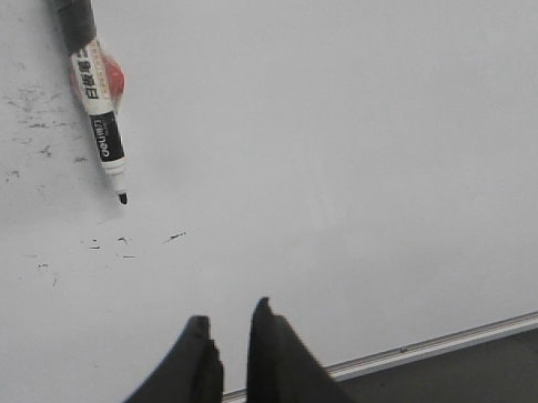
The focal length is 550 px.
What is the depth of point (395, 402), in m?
1.006
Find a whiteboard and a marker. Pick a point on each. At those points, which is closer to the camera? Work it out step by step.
Whiteboard: pixel (365, 159), depth ≈ 38.5 cm
Marker: pixel (67, 12), depth ≈ 28.2 cm
Depths: 28.2 < 38.5
Closer to the camera: marker
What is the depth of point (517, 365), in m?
1.052
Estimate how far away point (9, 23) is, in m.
0.302
